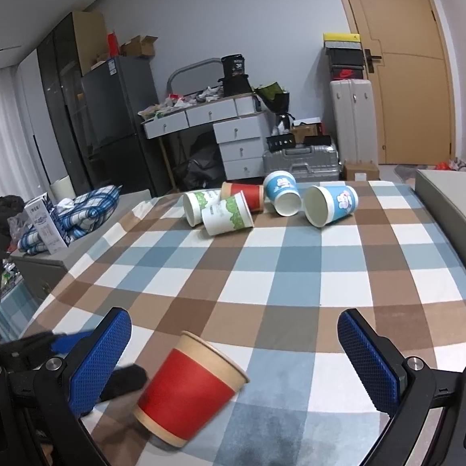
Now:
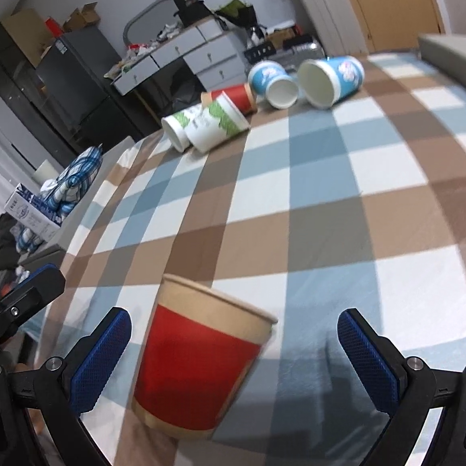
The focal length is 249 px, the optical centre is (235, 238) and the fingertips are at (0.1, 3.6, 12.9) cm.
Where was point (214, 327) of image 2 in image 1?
[211, 372]
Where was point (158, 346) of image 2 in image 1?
[170, 374]
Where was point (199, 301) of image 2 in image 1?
[200, 350]
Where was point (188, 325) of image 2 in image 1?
[194, 366]
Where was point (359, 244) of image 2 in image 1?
[307, 340]
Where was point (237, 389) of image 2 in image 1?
[213, 417]
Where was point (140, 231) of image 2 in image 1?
[143, 283]
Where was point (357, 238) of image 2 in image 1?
[308, 335]
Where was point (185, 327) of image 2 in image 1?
[192, 366]
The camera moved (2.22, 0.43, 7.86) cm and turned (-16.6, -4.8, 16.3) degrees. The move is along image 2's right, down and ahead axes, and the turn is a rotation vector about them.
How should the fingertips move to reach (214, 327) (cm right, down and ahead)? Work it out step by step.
In image 1: (211, 372)
Lens distortion: too large to triangulate
Estimated depth ≈ 11.3 cm
Right of the camera ≈ -1.0 cm
Down from the camera ≈ 4.3 cm
Offset = (right, down, depth) - fingertips = (-1.0, 4.3, 11.3) - (0.1, 3.6, 12.9) = (-1.1, 0.7, -1.6) cm
Is that point where the fingertips would close? yes
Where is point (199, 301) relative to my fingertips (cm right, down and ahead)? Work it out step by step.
In image 1: (200, 350)
Lens distortion: noticeable, but triangulation still works here
Without the rotation = (200, 350) rotated by (16.6, 4.8, -16.3) degrees = (243, 274)
Shift in x = 243 - 199 = 44 px
Pixels from centre = 243 - 235 = 8 px
Depth = (focal length * move right - pixels from centre * move ahead) / shift = (249 * 2.22 - 8 * 7.86) / 44 = (552.78 - 62.88) / 44 = 489.9 / 44 = 11.1 cm
Right of the camera = (x - centre x) * depth / focal length = (199 - 235) * 11.1 / 249 = -1.6 cm
Down from the camera = (y - centre y) * depth / focal length = (301 - 238) * 11.1 / 249 = 2.8 cm
Offset = (right, down, depth) - fingertips = (-1.6, 2.8, 11.1) - (0.1, 3.6, 12.9) = (-1.7, -0.8, -1.8) cm
Is that point where the fingertips would close? maybe
